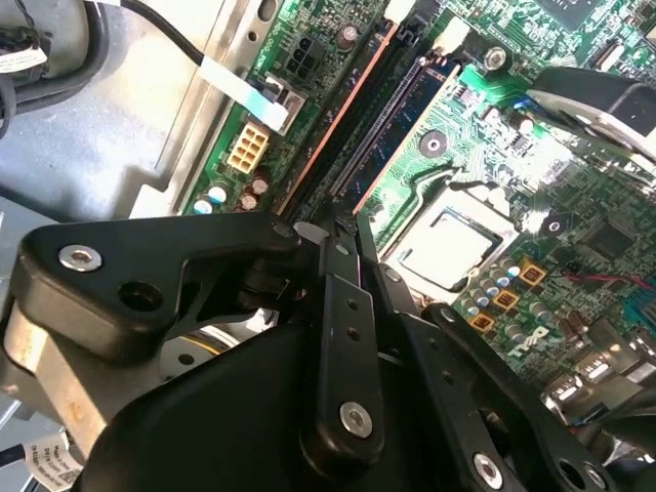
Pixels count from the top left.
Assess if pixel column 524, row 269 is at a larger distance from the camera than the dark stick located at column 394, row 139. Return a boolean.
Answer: True
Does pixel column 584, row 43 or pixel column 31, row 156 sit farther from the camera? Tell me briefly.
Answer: Pixel column 31, row 156.
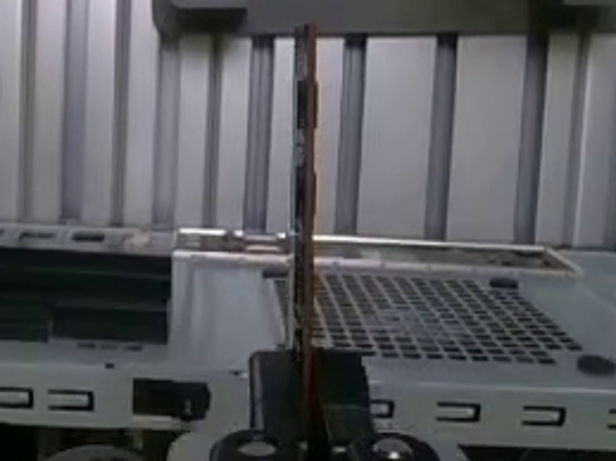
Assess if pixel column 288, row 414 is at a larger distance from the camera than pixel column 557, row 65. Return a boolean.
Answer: False
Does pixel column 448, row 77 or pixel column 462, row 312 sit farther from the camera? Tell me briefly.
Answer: Pixel column 448, row 77.
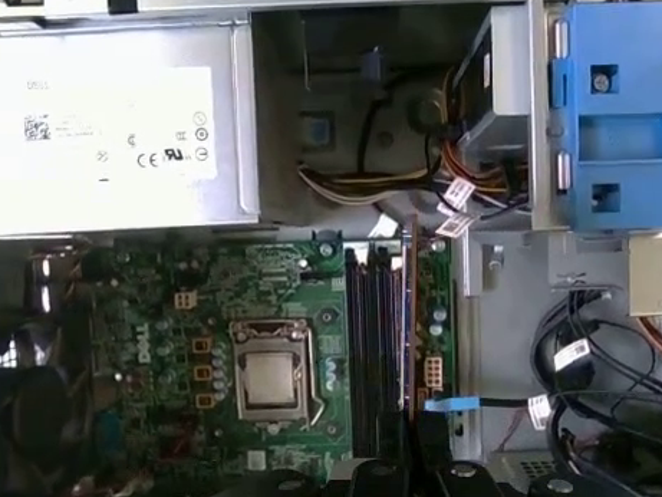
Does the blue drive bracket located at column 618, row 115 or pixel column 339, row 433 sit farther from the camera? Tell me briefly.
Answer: Pixel column 339, row 433.
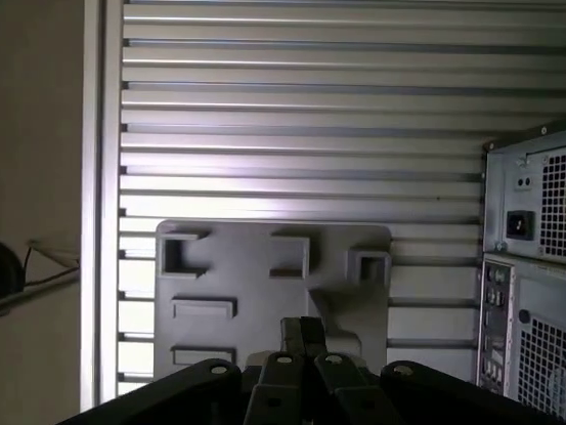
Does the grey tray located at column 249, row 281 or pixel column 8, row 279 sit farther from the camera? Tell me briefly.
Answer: Pixel column 8, row 279.
